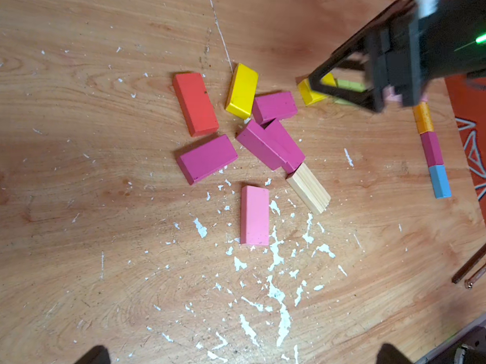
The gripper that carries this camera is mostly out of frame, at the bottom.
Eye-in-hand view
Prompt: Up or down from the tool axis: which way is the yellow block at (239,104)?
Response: up

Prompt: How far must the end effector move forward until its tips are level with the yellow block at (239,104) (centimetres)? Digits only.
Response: 26.1

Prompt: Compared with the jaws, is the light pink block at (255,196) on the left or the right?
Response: right

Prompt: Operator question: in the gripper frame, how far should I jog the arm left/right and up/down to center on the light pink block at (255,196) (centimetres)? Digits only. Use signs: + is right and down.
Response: [1.5, 3.4]

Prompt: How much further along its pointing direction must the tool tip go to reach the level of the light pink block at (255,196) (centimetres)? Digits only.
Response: 20.4

